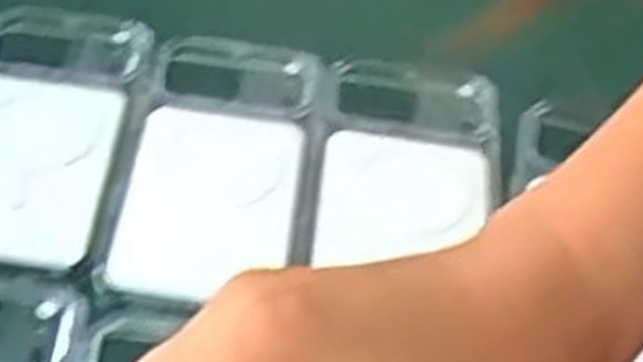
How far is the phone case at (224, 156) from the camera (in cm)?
52.5
